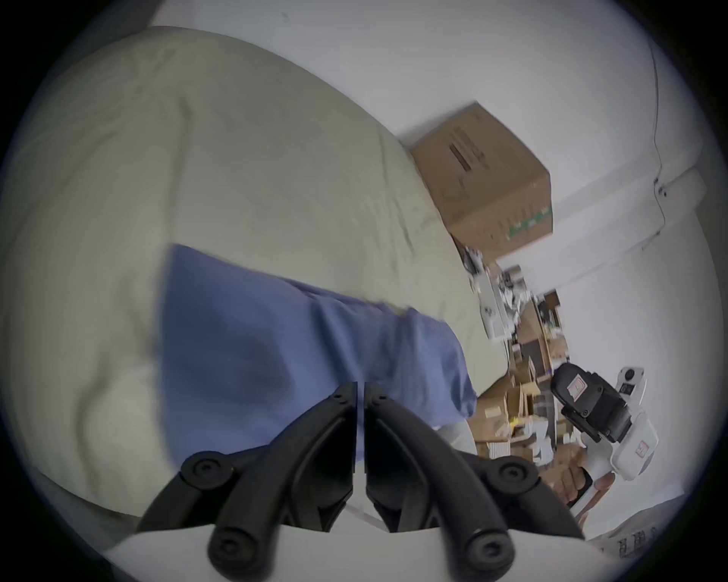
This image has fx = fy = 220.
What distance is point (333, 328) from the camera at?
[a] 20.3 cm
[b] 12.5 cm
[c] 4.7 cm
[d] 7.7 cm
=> a
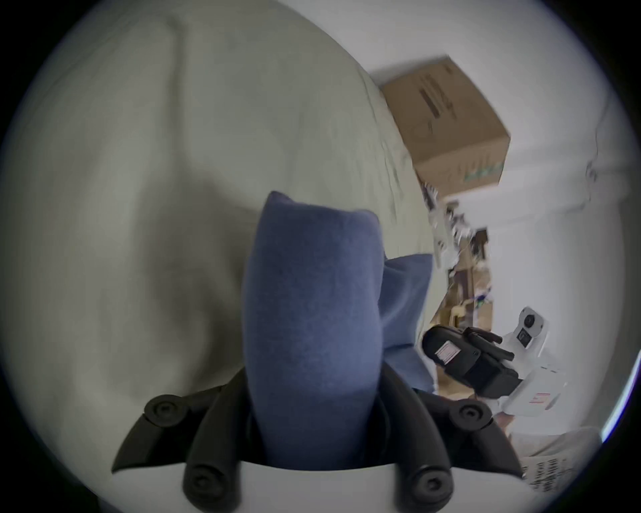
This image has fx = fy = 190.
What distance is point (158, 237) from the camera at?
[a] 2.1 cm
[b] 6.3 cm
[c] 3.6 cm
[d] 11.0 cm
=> b
